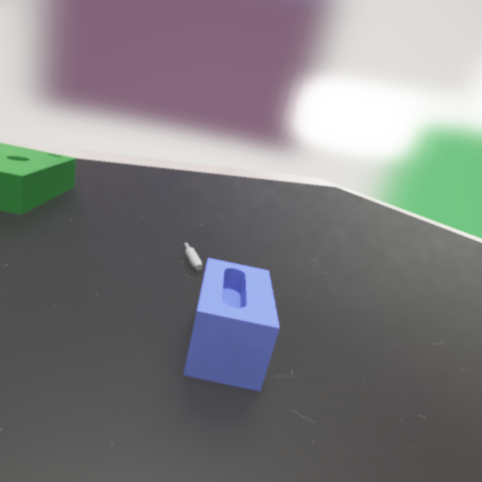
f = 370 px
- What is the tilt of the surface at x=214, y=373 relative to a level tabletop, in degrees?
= 90
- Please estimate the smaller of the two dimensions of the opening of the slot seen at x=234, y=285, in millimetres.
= 14
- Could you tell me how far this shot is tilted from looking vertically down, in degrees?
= 71
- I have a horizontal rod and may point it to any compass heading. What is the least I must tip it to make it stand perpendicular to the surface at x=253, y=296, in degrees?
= 90
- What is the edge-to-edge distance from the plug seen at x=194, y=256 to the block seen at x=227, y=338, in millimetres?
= 62
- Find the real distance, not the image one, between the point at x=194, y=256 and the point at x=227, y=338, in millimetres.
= 149
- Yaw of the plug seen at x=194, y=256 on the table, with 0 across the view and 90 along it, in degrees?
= 69
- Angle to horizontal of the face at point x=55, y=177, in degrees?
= 90
